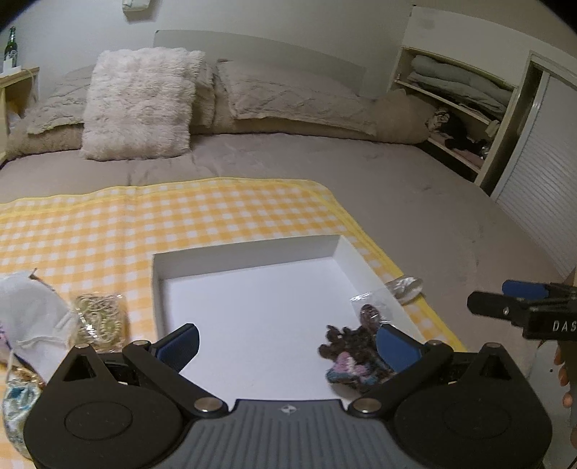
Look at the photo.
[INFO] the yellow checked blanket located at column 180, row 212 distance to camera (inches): 19.8
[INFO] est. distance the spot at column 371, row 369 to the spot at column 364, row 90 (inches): 64.4
